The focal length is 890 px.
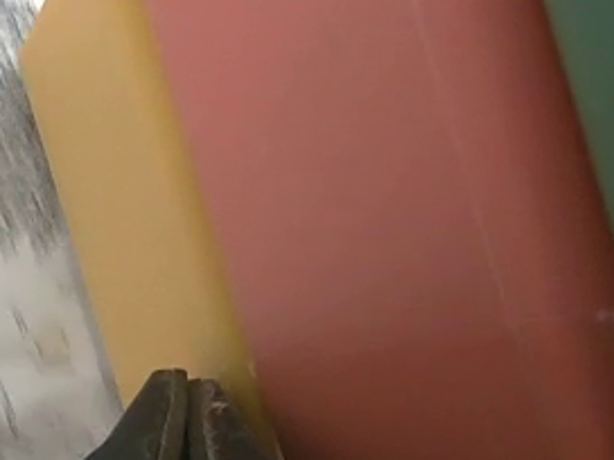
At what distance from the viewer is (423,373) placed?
0.337ft

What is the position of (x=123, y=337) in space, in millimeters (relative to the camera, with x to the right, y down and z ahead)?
(-36, 21, 171)

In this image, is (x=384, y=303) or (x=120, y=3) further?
(x=120, y=3)

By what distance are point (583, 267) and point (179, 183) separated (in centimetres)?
7.2

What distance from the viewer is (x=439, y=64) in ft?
0.301

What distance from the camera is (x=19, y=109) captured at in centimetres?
20.8

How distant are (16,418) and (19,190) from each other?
0.177ft

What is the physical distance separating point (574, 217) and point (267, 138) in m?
0.046

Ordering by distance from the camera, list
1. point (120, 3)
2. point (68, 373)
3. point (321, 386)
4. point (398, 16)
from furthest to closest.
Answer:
point (68, 373)
point (120, 3)
point (321, 386)
point (398, 16)

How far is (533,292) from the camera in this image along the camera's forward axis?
0.288 ft

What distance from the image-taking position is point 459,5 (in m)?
0.090

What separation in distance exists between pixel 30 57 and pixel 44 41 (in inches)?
0.43

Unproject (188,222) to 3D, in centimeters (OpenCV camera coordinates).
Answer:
(-1.9, -0.1, 14.0)

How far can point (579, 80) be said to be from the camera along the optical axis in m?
0.084

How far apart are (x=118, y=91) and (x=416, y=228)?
0.232ft

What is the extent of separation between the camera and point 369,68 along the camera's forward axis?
100mm

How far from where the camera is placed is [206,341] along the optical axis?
14.3cm

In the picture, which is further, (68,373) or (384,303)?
(68,373)

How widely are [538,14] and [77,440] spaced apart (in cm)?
15.1

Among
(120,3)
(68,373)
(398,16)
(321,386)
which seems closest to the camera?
(398,16)

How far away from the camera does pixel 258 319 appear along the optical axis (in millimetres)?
131

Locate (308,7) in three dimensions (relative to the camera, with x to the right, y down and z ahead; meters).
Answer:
(0.000, -0.026, 0.107)
